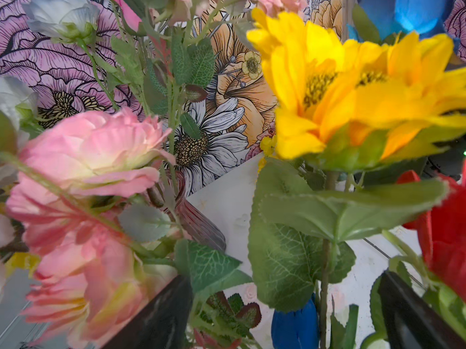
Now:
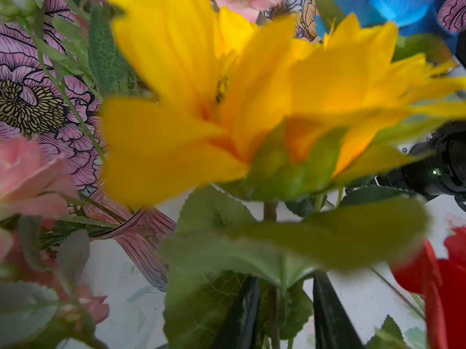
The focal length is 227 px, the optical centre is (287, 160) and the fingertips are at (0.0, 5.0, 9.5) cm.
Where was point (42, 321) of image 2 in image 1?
[161, 233]
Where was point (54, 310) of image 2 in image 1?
[168, 228]
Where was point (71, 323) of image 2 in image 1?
[174, 240]
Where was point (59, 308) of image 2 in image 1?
[170, 228]
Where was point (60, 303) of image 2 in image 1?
[170, 224]
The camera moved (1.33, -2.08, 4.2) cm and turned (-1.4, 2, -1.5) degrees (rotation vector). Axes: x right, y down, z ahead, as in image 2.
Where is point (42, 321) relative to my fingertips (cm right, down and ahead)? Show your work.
In image 1: (161, 233)
Lens distortion: small
Corrected for the turn = (161, 233) rotated by (1.4, -2, 1.5) degrees = (150, 225)
Parallax in x = 150 - 42 = 108 px
Pixels from centre = 150 - 287 = -137 px
Depth = (focal length · move right - pixels from centre · move ahead) / parallax = (227 · 1.33 - (-137) · 4.2) / 108 = (301.91 - (-575.4)) / 108 = 877.31 / 108 = 8.1 cm
Right of the camera ≈ -8.8 cm
Down from the camera ≈ 5.4 cm
Offset = (right, down, depth) - fingertips = (-8.8, 5.4, 8.1) - (0.0, 5.0, 9.5) = (-8.8, 0.4, -1.4) cm
Is that point where the fingertips would close? no
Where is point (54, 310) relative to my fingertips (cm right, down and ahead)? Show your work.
In image 1: (168, 228)
Lens distortion: small
Corrected for the turn = (168, 228) rotated by (1.4, -2, 1.5) degrees = (157, 220)
Parallax in x = 157 - 54 = 103 px
Pixels from centre = 157 - 287 = -130 px
Depth = (focal length · move right - pixels from centre · move ahead) / parallax = (227 · 1.33 - (-130) · 4.2) / 103 = (301.91 - (-546)) / 103 = 847.91 / 103 = 8.2 cm
Right of the camera ≈ -8.5 cm
Down from the camera ≈ 5.2 cm
Offset = (right, down, depth) - fingertips = (-8.5, 5.2, 8.2) - (0.0, 5.0, 9.5) = (-8.5, 0.2, -1.3) cm
Is that point where the fingertips would close? no
